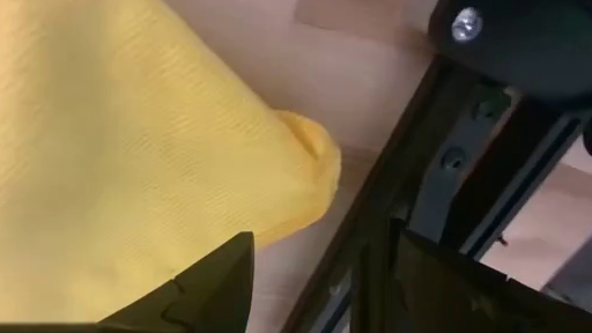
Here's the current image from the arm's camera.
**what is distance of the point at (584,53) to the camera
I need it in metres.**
0.133

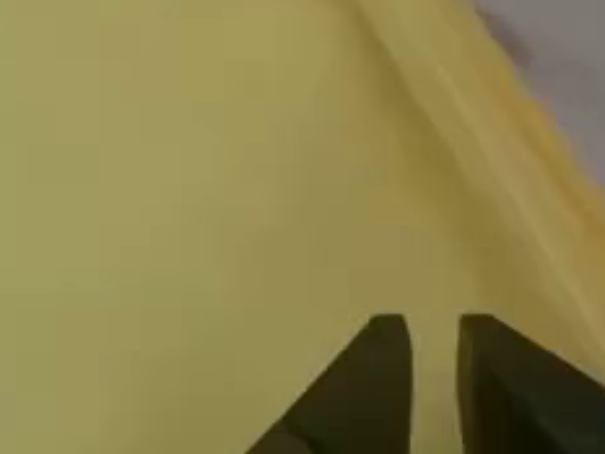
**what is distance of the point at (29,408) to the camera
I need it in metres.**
0.141

